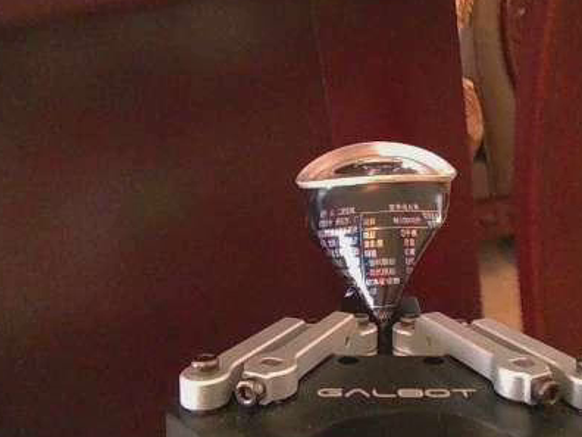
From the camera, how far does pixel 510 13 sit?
1.033 metres

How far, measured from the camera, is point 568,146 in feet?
1.226

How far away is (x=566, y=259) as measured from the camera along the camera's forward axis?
414 millimetres

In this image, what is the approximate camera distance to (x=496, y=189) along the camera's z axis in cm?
115.2

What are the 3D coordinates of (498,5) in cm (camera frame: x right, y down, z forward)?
(39.5, -40.5, 103.2)

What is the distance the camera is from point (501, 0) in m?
1.029

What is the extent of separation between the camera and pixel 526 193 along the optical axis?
399 millimetres

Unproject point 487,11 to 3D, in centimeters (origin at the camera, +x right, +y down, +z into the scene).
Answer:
(37.3, -39.5, 103.7)

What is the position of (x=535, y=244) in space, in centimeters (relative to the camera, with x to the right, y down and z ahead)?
(18.0, 2.0, 41.1)

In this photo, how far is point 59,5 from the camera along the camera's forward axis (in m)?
0.281

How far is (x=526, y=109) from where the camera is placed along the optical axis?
1.205 feet

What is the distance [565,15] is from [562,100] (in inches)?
2.25

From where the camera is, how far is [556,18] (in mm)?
324
